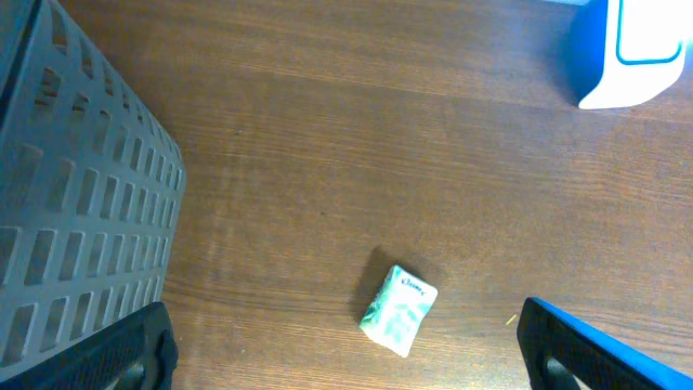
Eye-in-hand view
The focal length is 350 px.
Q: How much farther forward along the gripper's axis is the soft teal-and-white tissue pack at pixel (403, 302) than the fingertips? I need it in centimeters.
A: To be level with the soft teal-and-white tissue pack at pixel (403, 302), the gripper must still advance 20.1 centimeters.
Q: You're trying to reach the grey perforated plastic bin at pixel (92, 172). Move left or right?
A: The grey perforated plastic bin at pixel (92, 172) lies to the gripper's left.
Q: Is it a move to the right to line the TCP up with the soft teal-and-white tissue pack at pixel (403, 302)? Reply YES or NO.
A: YES.
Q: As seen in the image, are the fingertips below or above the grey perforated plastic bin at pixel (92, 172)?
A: In the image, the fingertips are below the grey perforated plastic bin at pixel (92, 172).
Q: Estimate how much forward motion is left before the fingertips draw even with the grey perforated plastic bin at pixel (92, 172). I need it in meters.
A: For the fingertips to be even with the grey perforated plastic bin at pixel (92, 172), the arm must advance 0.127 meters.
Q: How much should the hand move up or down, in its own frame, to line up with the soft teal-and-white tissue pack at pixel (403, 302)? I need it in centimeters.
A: The gripper's vertical error to the soft teal-and-white tissue pack at pixel (403, 302), expressed in its own frame, is 18.1 centimeters down.
